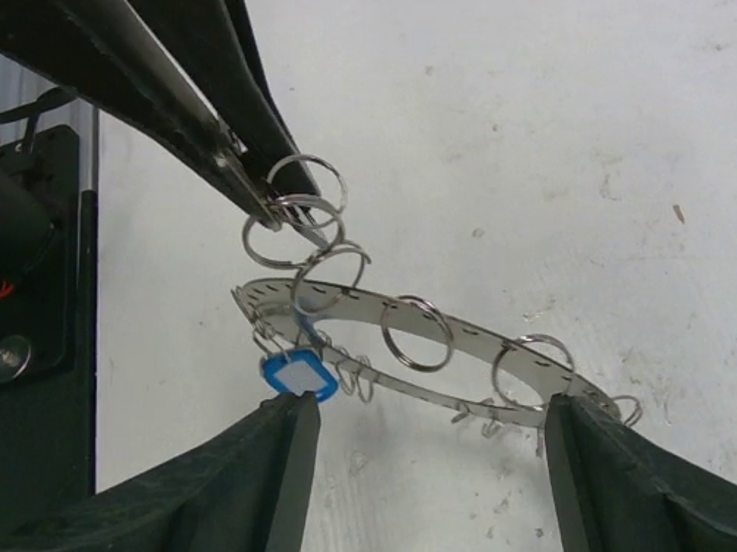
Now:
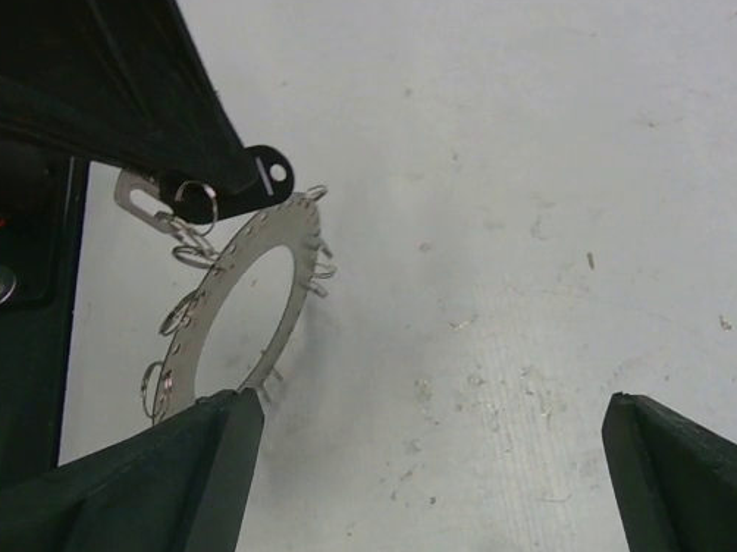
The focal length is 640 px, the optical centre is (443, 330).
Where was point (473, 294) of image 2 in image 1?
[544, 276]
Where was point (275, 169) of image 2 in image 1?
moved
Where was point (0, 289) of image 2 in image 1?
[15, 361]
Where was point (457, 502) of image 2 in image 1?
hidden
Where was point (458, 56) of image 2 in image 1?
[478, 21]
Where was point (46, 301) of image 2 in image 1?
[65, 366]
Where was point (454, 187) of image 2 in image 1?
[499, 160]
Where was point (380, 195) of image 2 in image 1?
[416, 185]
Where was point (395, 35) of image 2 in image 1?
[405, 14]
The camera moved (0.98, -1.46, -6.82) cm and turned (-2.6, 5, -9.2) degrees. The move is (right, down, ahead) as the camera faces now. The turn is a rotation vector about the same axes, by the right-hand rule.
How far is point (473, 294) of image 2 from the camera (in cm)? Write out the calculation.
In image 1: (544, 276)
Lens distortion: small
Without the rotation = (544, 276) rotated by (2.6, -5, 9.2) degrees = (498, 260)
Parallax in y = 260 - 294 = -34 px
Pixels from centre = 260 - 330 = -70 px
Depth = (focal length * move down - pixels from centre * move ahead) / parallax = (640 * (-1.46) - (-70) * (-6.82)) / (-34) = (-934.4 - 477.4) / (-34) = -1411.8 / (-34) = 41.5 cm
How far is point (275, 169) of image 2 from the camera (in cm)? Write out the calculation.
In image 1: it moved, so can't triangulate
Depth by eye: about 23.1 cm
